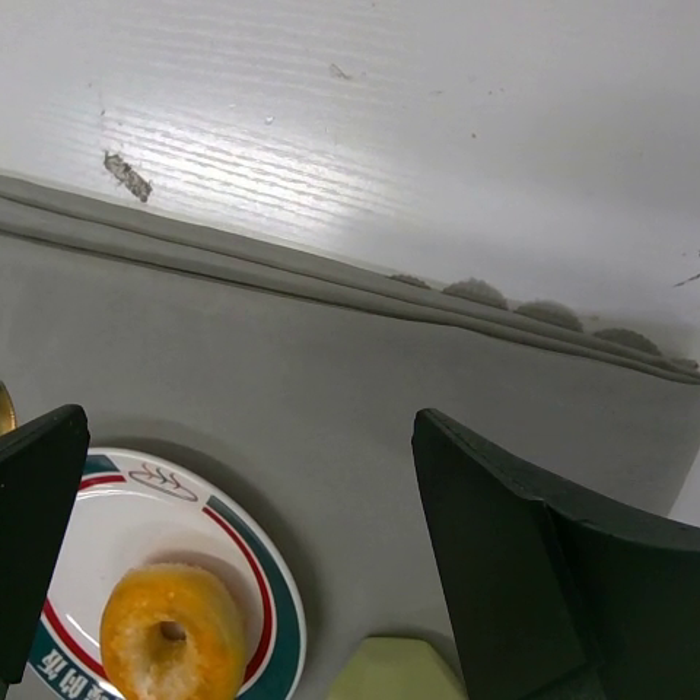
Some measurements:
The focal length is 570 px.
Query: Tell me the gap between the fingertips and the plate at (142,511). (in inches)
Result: The distance from the fingertips to the plate at (142,511) is 8.1 in.
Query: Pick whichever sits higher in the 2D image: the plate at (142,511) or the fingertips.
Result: The fingertips are higher in the 2D image.
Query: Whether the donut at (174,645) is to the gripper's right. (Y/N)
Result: N
